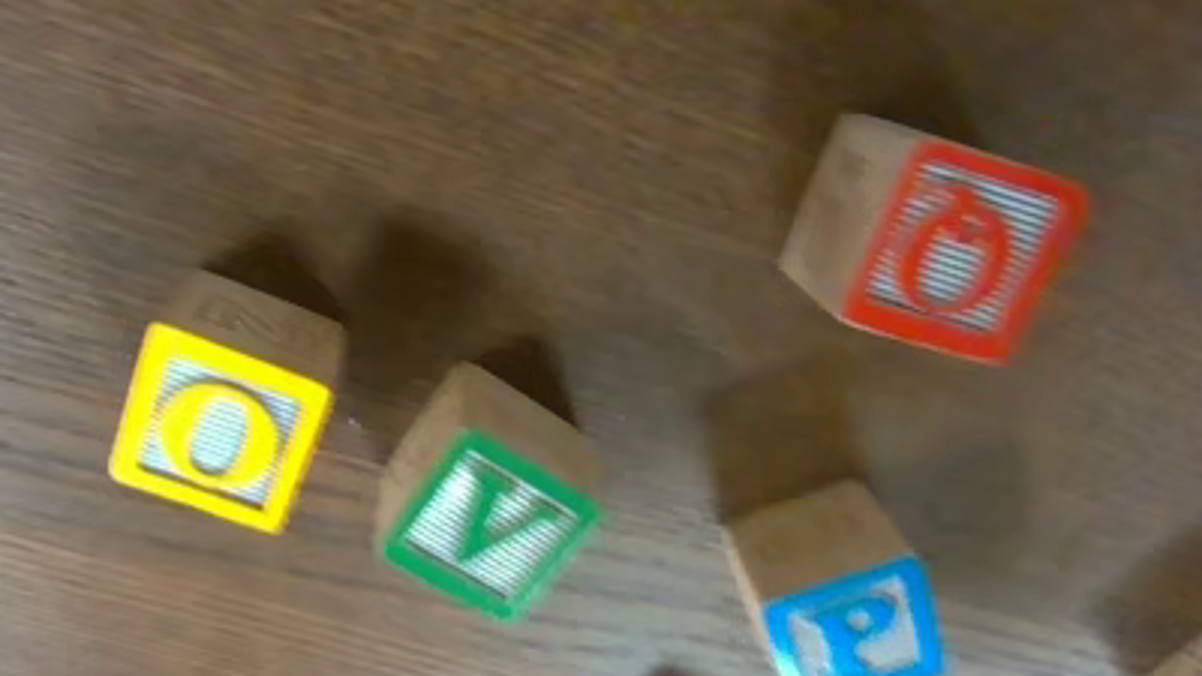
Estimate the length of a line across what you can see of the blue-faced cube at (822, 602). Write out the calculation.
True size ~ 3.2 cm
Opposite edges: (755, 625), (923, 568)
Size in the image = sqrt((923 - 755)**2 + (625 - 568)**2) = 177 px
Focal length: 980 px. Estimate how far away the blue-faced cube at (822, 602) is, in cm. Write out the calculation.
Depth = focal length * true size / size in the image = 980 * 3.2 / 177 = 17.7 cm
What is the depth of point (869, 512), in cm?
19.2
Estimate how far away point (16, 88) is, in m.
0.164
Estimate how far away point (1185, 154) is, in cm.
17.5
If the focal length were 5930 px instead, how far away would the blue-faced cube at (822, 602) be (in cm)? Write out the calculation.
Depth = focal length * true size / size in the image = 5930 * 3.2 / 177 = 107.2 cm
